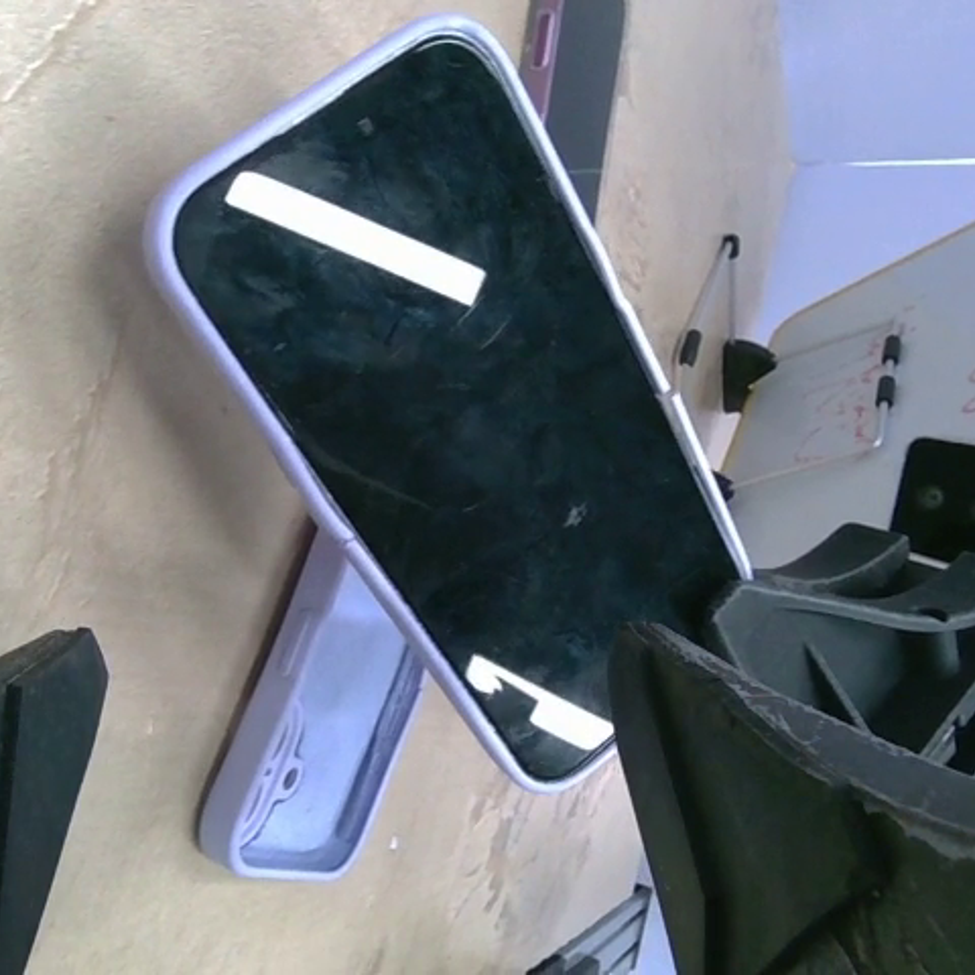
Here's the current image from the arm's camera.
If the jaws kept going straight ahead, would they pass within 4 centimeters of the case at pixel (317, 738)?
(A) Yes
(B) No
(B)
